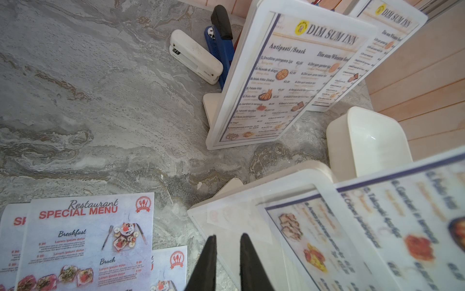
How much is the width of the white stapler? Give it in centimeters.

4.4

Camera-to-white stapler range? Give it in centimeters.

29.1

